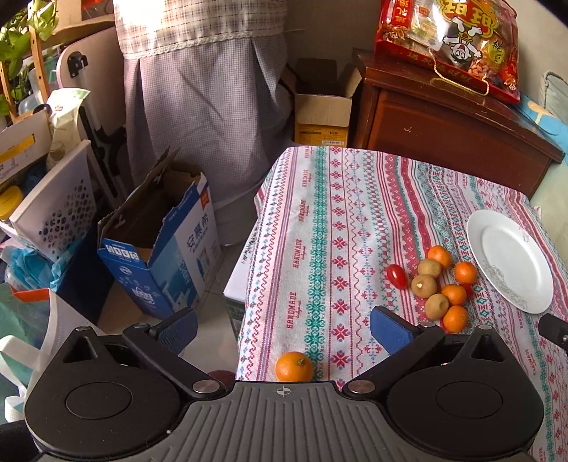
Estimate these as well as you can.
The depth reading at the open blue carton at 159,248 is 400 millimetres.
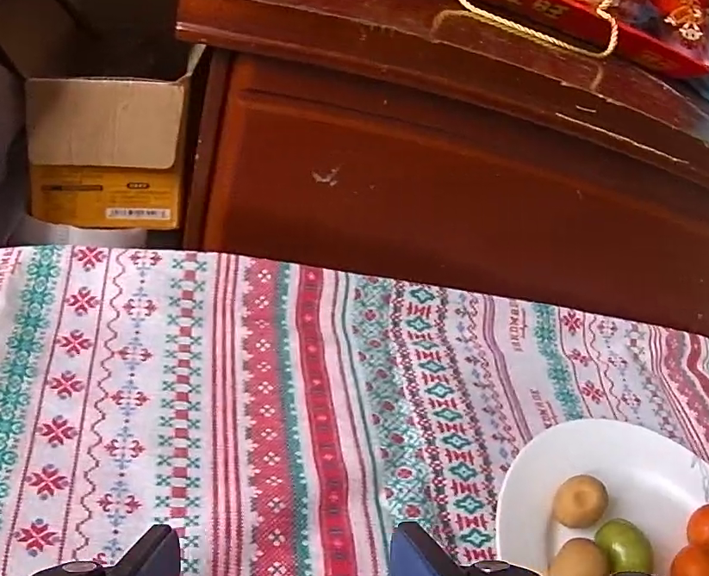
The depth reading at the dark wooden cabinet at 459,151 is 367 millimetres.
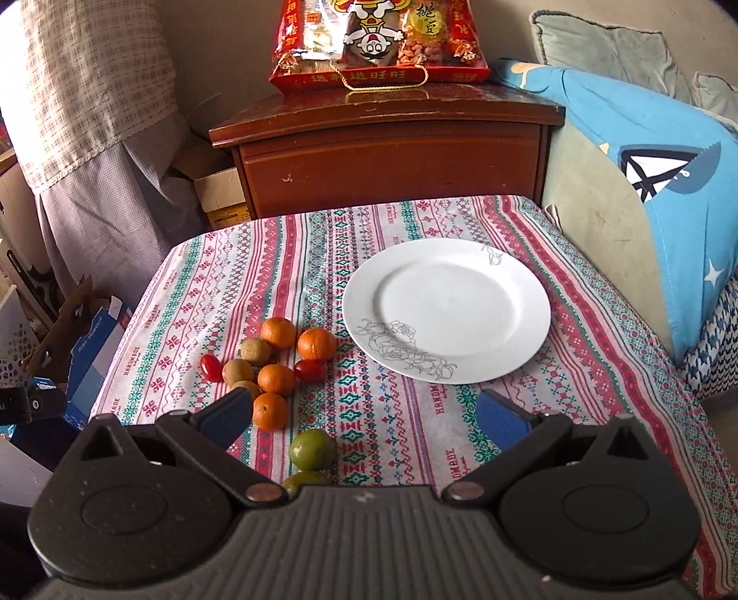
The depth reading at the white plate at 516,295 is 328 millimetres.
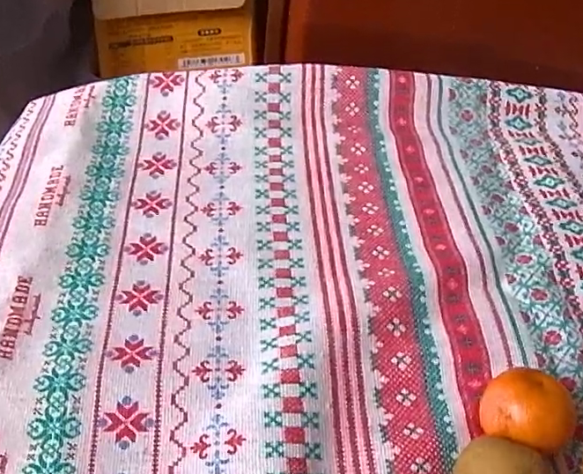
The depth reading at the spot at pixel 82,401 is 215 millimetres.
